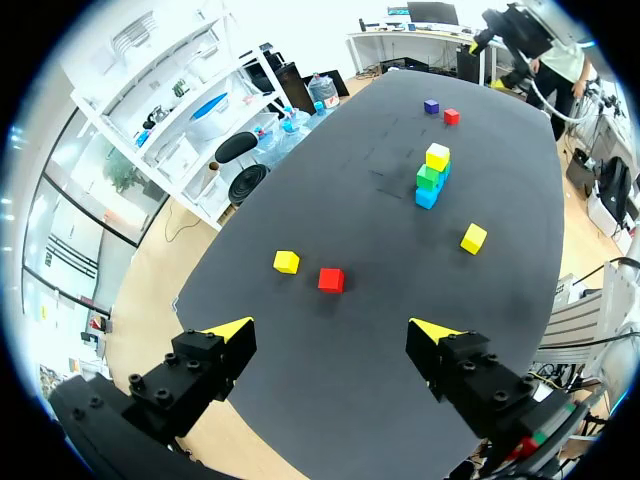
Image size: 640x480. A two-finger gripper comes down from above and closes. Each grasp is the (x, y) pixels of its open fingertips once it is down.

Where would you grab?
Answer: [[317, 287], [350, 282]]

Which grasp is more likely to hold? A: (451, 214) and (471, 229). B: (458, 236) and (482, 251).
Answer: B

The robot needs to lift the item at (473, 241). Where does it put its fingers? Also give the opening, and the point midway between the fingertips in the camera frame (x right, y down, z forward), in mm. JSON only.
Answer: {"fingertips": [[458, 233], [484, 250]], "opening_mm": 52, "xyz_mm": [224, -4, 279]}

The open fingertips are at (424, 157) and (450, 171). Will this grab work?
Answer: Yes

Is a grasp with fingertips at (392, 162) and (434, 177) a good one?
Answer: No

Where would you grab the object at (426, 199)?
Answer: [[422, 159], [451, 171]]

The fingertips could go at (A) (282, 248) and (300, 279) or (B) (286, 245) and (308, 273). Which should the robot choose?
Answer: A

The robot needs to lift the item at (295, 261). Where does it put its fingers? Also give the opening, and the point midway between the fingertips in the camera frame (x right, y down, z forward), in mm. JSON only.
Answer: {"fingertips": [[284, 285], [290, 245]], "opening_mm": 76, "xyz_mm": [-75, 36, 365]}

